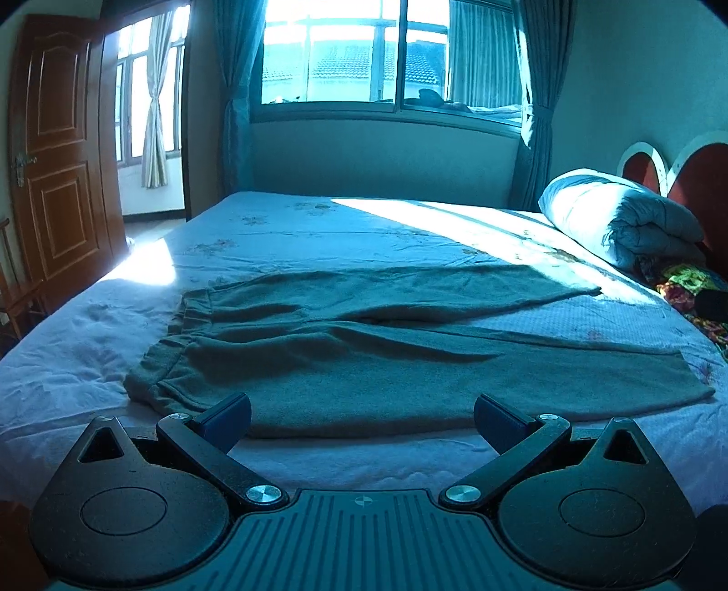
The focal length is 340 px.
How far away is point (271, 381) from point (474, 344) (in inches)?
11.04

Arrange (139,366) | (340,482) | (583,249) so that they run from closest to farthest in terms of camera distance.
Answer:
(340,482), (139,366), (583,249)

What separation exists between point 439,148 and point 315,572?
202.0cm

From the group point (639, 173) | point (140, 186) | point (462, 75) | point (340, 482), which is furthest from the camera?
point (140, 186)

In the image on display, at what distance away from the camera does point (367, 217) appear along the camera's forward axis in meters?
1.10

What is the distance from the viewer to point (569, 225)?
3.480ft

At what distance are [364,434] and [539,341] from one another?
0.33m

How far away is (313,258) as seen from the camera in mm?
751

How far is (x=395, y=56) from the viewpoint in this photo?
5.066 feet

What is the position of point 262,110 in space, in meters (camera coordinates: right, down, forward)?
(-0.580, -1.177, 1.642)

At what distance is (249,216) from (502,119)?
171.8 centimetres

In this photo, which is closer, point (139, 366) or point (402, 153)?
point (139, 366)

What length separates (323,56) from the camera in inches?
66.06

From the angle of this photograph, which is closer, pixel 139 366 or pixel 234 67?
pixel 139 366

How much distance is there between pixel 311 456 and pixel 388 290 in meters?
0.38

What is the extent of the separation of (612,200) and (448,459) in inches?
40.07

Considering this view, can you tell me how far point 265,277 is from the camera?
62.5 cm

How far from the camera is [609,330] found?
1.711 ft

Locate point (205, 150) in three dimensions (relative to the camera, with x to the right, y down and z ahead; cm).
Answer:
(-91.8, -95.6, 165.7)

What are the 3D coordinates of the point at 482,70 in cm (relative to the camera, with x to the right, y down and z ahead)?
(95.3, -195.5, 207.7)

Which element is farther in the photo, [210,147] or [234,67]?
[210,147]

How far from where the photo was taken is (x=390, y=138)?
171.6cm

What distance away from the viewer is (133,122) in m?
2.80
